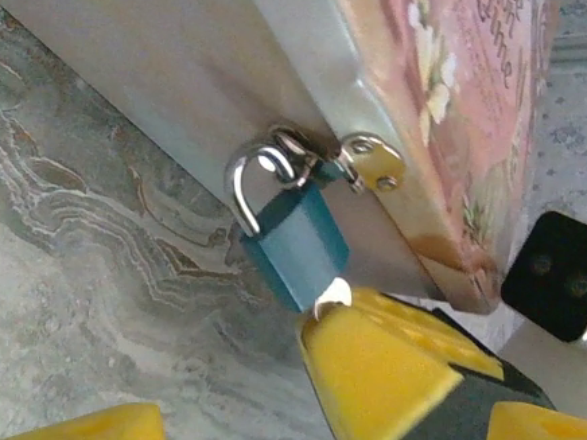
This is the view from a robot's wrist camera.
Tell me the distance from the camera to the surface at (11, 202). Give it in millimeters.
131 millimetres.
Depth comparison between the surface at (181, 137) and the surface at (323, 164): which is farther?
The surface at (181, 137).
is the surface at (66, 51) further away than 78 millimetres from cam
Yep.
If I'm looking through this camera, how far away is the surface at (447, 197)? Give it in millimeters.
138 millimetres.
Camera distance of the surface at (116, 288)? Give it in millimeters.
159 millimetres.
